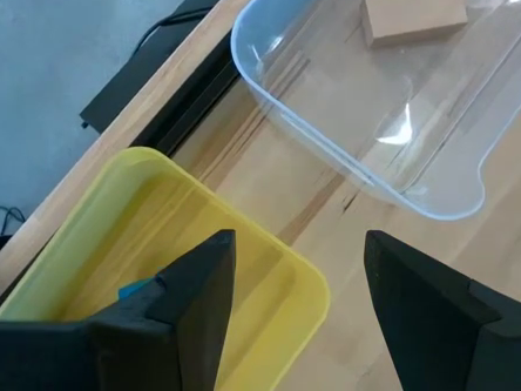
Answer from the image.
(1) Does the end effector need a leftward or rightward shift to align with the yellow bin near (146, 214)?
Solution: Left.
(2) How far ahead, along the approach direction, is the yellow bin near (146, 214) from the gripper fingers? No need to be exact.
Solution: Approximately 12 cm.
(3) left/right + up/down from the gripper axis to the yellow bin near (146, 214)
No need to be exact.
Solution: Left by 9 cm and down by 5 cm.
